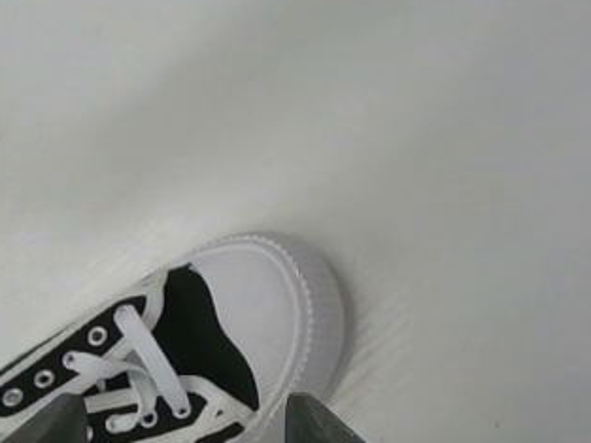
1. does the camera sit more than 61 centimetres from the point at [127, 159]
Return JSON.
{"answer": false}
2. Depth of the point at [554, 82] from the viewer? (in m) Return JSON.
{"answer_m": 0.362}
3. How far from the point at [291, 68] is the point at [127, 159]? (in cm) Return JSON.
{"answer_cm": 10.0}
